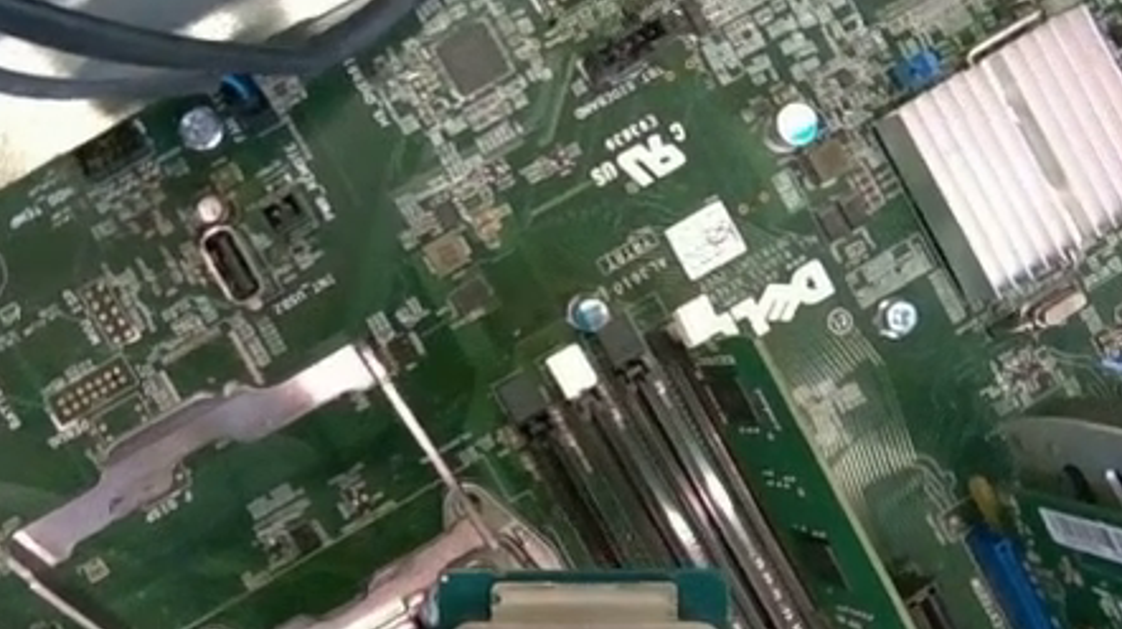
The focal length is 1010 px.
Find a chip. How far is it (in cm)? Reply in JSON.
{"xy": [475, 64], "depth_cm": 19.4}
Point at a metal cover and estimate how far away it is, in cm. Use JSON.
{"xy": [1029, 158], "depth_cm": 19.2}
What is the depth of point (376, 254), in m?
0.193
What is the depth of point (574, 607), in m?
0.155
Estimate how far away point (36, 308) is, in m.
0.188
